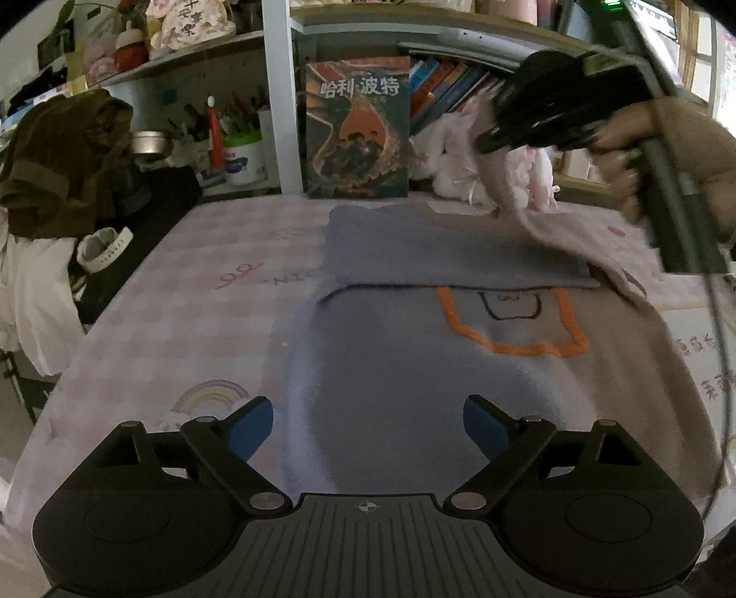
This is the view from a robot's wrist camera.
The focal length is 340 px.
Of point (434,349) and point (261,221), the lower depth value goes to point (434,349).
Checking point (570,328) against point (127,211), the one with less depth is point (570,328).
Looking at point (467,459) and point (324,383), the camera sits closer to point (467,459).
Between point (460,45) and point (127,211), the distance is 24 inches.
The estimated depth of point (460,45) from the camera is 17 inches.
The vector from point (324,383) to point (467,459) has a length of 4 inches.
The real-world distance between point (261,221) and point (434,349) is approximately 14 inches.
